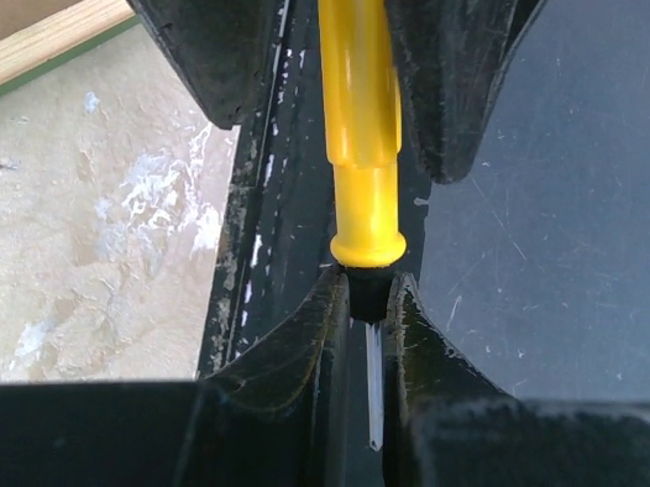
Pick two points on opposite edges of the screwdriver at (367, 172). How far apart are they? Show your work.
True size ≈ 1.5 cm
Endpoints: (334, 174), (397, 171)
Apparent size = √((397 − 334)² + (174 − 171)²) = 63 px
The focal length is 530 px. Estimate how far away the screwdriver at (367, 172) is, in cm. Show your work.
Depth = focal length × true size / apparent size = 530 × 1.5 / 63 = 12.6 cm
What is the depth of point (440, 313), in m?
0.354
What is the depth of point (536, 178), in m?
0.413
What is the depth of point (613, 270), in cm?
45.9
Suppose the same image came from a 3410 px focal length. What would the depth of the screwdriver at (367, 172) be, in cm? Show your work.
Depth = focal length × true size / apparent size = 3410 × 1.5 / 63 = 81.2 cm
